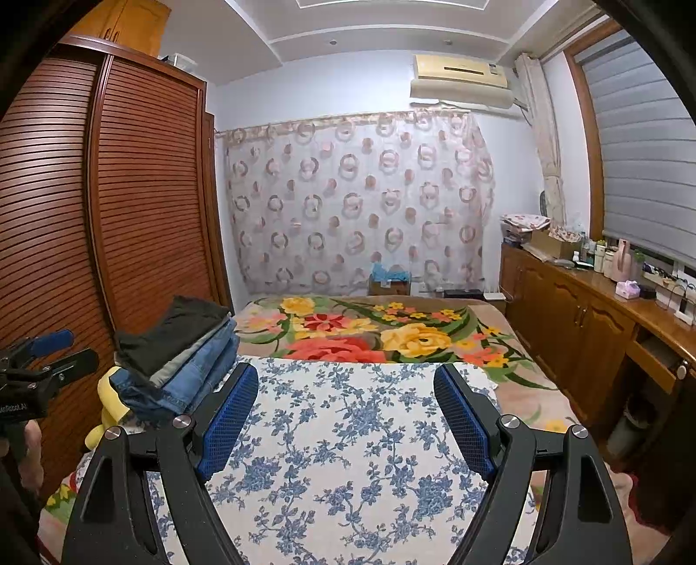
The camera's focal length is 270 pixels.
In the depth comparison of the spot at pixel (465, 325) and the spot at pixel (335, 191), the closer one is the spot at pixel (465, 325).
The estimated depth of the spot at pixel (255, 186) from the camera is 2.15 m.
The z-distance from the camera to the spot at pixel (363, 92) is 1.71 m.
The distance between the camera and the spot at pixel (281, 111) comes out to 1.85 m.
